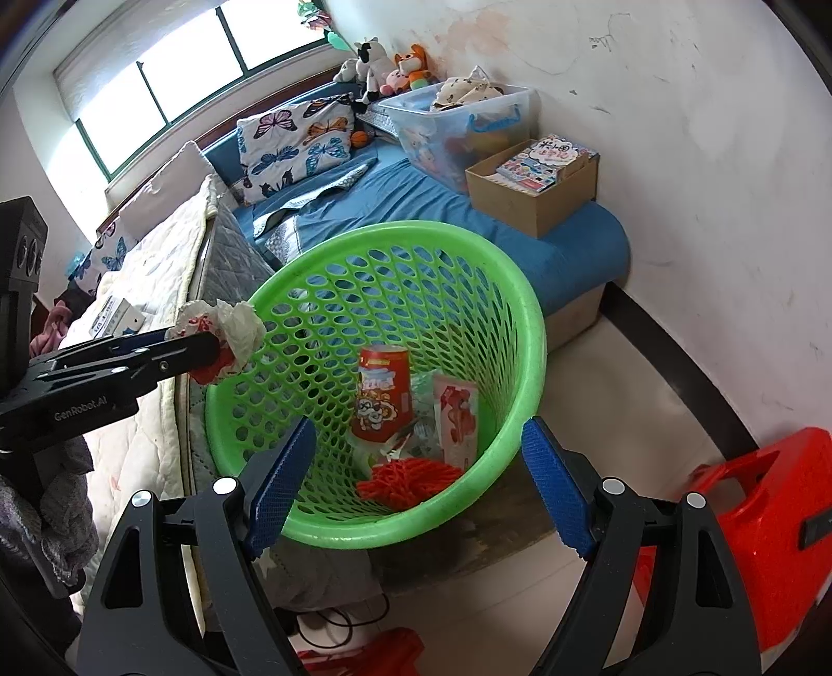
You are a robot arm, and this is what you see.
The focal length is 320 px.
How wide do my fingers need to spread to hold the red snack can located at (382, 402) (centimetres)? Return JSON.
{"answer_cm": 5.9}

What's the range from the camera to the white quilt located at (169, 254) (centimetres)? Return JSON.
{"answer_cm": 37.7}

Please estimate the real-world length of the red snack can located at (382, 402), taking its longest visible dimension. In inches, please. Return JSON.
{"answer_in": 4.3}

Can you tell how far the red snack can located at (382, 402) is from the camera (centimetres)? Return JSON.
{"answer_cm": 34.4}

